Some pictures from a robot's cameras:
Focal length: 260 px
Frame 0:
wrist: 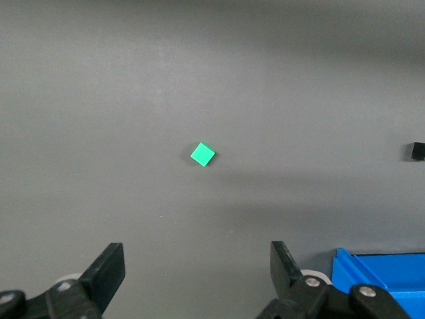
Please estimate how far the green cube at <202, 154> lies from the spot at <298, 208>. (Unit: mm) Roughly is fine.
243
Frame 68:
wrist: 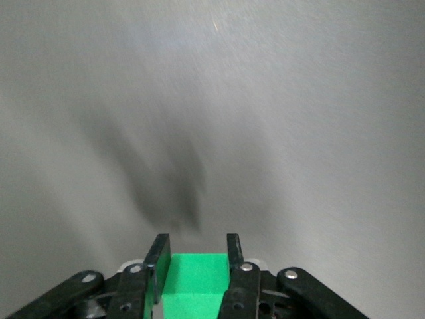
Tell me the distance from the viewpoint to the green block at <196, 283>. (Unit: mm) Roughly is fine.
130
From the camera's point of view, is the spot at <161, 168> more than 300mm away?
No
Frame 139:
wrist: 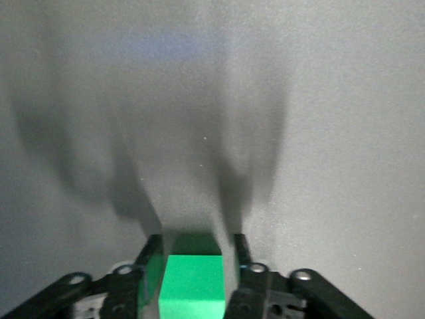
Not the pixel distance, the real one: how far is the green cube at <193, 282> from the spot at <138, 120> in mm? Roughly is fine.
89
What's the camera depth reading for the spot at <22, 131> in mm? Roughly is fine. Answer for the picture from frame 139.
138
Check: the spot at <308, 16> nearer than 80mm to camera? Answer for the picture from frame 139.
No
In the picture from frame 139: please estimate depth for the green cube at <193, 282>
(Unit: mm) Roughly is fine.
130
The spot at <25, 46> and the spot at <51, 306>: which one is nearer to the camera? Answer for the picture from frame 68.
spot at <51, 306>
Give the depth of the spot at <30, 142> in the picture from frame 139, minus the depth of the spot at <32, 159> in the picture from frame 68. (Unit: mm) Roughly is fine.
-51
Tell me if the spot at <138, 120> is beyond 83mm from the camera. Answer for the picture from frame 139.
Yes
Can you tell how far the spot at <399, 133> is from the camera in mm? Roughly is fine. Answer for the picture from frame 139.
140
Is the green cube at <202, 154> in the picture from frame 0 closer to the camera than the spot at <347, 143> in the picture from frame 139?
No
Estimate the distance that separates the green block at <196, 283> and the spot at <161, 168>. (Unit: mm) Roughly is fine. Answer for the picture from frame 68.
88
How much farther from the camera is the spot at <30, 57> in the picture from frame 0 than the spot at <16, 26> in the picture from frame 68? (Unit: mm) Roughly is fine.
336
